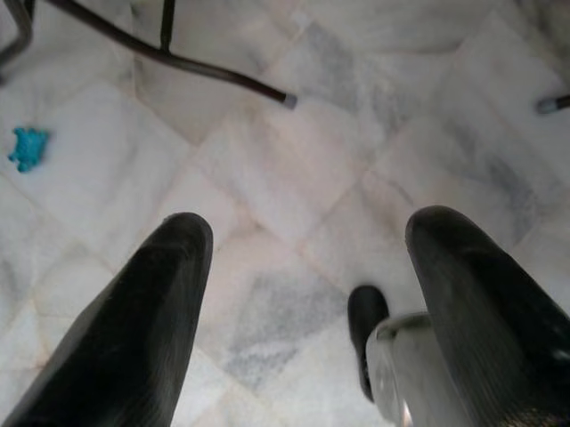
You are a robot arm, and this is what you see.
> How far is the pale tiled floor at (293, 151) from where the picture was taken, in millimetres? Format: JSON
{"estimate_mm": 663}
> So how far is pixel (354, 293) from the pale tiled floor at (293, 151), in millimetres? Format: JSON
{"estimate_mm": 274}
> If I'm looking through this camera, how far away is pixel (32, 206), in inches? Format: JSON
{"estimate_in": 27.7}
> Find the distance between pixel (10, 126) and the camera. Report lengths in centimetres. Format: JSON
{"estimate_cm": 72.8}
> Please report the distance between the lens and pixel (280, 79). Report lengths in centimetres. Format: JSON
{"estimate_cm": 68.0}
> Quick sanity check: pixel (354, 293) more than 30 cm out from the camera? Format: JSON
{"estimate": true}
